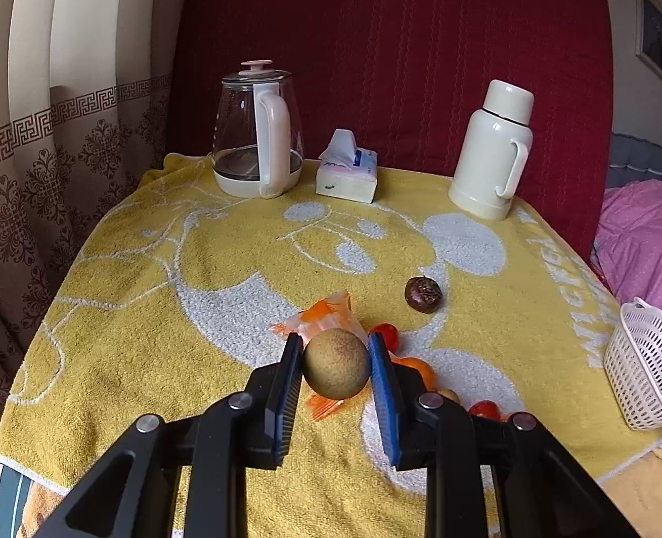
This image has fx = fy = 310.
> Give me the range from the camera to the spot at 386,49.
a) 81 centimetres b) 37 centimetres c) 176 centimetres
a
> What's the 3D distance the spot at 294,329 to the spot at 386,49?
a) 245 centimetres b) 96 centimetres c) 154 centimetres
b
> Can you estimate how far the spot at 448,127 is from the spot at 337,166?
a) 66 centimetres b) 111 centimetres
a
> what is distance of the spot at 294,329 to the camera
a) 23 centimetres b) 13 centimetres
a
